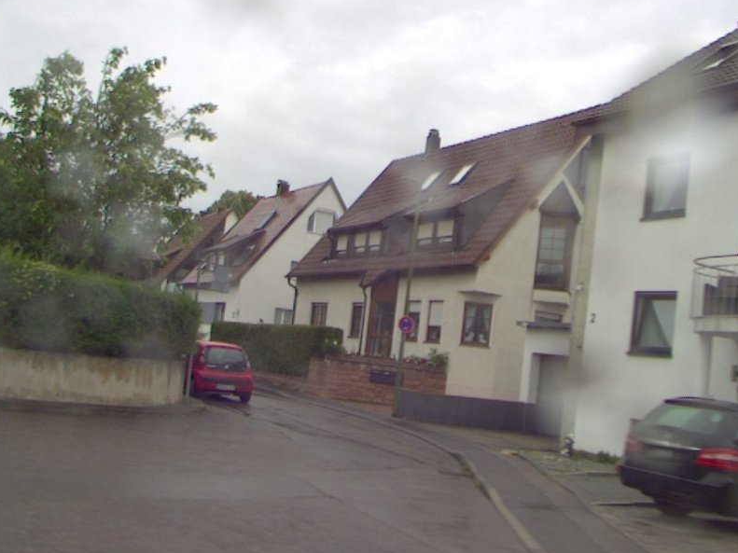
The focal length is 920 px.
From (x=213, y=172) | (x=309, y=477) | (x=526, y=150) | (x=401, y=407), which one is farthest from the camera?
(x=526, y=150)

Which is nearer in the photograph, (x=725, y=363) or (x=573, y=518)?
(x=573, y=518)

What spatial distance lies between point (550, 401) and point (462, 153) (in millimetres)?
14606

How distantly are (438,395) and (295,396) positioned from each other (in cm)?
465

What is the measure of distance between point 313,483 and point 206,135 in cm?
960

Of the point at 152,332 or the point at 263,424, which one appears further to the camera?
the point at 263,424

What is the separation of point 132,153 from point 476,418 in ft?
39.6

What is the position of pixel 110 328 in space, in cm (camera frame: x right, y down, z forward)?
(-451, 89, 1587)

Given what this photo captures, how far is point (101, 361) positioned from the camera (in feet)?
52.5

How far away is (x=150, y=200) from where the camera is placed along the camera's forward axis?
1811cm

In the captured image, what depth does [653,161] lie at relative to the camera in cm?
1970

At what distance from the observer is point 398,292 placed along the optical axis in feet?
109

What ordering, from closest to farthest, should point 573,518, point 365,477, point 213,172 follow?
point 573,518
point 365,477
point 213,172

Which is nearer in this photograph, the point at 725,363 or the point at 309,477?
the point at 309,477

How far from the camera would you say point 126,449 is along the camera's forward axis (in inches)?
465

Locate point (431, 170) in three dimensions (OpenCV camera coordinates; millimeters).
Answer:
(2590, -4269, 39150)

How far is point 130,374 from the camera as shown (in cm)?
1681

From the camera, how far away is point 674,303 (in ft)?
62.6

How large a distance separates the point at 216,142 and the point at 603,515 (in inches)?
437

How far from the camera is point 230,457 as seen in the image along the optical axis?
41.7 feet

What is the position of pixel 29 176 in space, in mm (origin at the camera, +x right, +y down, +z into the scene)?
(-6819, -1919, 18348)

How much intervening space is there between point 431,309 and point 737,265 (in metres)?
14.8

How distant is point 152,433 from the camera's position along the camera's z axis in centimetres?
1460
